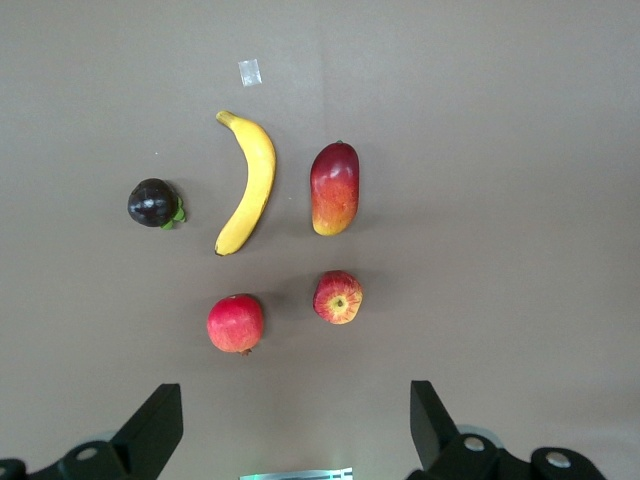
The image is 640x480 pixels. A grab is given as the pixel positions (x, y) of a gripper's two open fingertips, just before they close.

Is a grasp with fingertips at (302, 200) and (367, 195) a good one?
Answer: Yes

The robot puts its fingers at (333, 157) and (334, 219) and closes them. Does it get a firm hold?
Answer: No

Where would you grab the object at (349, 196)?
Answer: [[302, 190], [365, 187]]

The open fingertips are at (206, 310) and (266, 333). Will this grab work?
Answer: Yes

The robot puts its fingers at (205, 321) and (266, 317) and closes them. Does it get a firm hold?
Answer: Yes

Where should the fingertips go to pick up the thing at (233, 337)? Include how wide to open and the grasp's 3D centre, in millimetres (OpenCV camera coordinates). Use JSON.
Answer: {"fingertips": [[206, 311], [266, 332]], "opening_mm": 90, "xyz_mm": [-122, 110, 546]}

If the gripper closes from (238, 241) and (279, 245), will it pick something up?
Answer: No

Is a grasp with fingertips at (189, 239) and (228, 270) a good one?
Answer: No

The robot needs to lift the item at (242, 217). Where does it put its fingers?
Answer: [[239, 185], [281, 188]]

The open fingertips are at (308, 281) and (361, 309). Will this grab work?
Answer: Yes

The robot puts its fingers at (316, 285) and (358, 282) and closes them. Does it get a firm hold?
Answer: No

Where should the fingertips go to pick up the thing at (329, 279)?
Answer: [[305, 298], [368, 288]]

